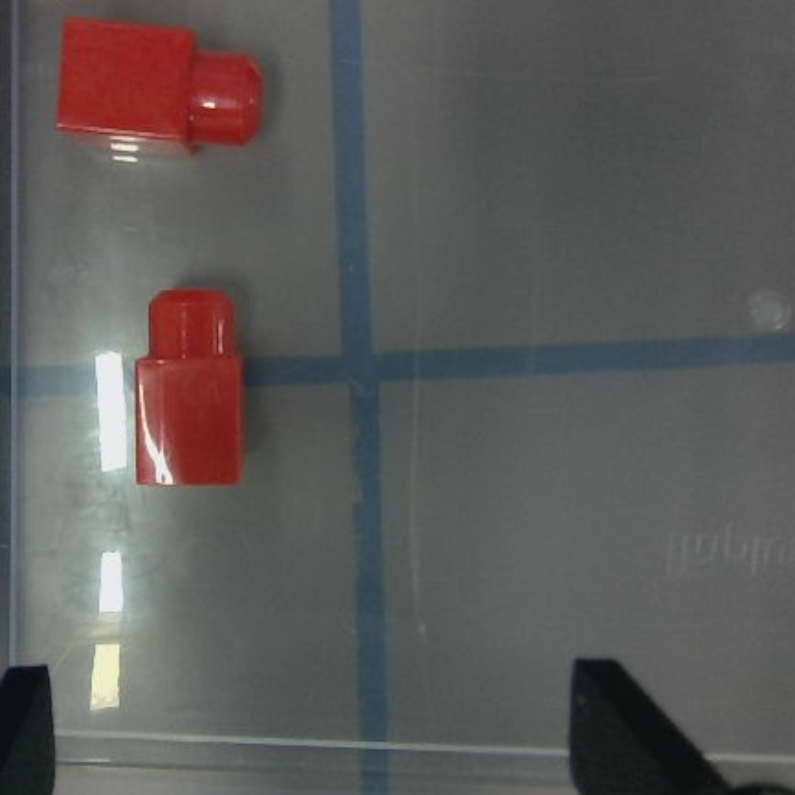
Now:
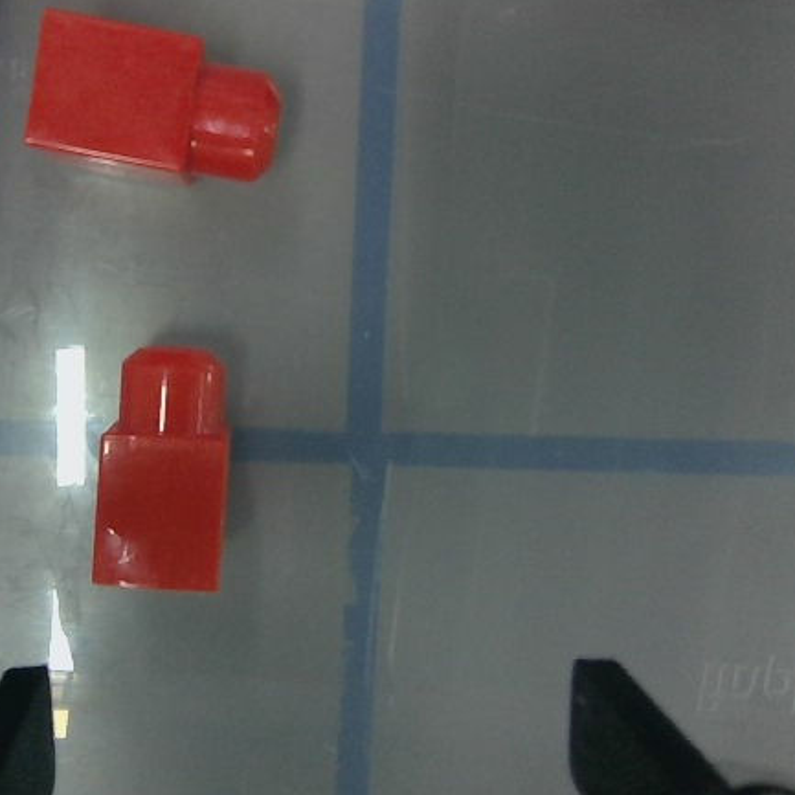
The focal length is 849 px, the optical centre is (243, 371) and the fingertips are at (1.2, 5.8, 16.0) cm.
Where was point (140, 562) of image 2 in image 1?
[174, 464]
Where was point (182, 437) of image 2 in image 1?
[201, 358]
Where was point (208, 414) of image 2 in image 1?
[222, 338]
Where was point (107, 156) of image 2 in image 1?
[123, 133]
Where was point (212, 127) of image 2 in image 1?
[205, 103]
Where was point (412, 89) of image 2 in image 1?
[374, 58]
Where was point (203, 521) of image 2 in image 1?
[224, 426]
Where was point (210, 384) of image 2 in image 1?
[222, 314]
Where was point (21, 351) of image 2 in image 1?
[65, 306]
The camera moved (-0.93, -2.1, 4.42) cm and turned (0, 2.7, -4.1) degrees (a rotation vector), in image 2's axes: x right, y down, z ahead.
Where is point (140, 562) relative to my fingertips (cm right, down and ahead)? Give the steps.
In image 1: (174, 464)
Lens distortion: small
Corrected for the turn = (174, 464) rotated by (0, -2.7, 4.1) degrees = (127, 458)
Disparity in y = 458 - 562 = -104 px
Pixels from centre = 458 - 371 = 87 px
Depth = (focal length × move down - pixels from centre × move ahead) / disparity = (849 × (-2.1) - 87 × 4.42) / (-104) = (-1782.9 - 384.54) / (-104) = -2167.44 / (-104) = 20.8 cm
Right of the camera = (x - centre x) × depth / focal length = (140 - 243) × 20.8 / 849 = -2.5 cm
Down from the camera = (y - centre y) × depth / focal length = (562 - 371) × 20.8 / 849 = 4.7 cm
Offset = (right, down, depth) - fingertips = (-2.5, 4.7, 20.8) - (1.2, 5.8, 16.0) = (-3.7, -1.1, 4.8) cm
Between the fingers? no
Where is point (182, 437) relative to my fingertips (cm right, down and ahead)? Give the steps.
In image 1: (201, 358)
Lens distortion: small
Corrected for the turn = (201, 358) rotated by (0, -2.7, 4.1) degrees = (162, 354)
Disparity in y = 354 - 437 = -83 px
Pixels from centre = 354 - 371 = -17 px
Depth = (focal length × move down - pixels from centre × move ahead) / disparity = (849 × (-2.1) - (-17) × 4.42) / (-83) = (-1782.9 - (-75.14)) / (-83) = -1707.76 / (-83) = 20.6 cm
Right of the camera = (x - centre x) × depth / focal length = (182 - 243) × 20.6 / 849 = -1.5 cm
Down from the camera = (y - centre y) × depth / focal length = (437 - 371) × 20.6 / 849 = 1.6 cm
Offset = (right, down, depth) - fingertips = (-1.5, 1.6, 20.6) - (1.2, 5.8, 16.0) = (-2.7, -4.2, 4.6) cm
Between the fingers? no
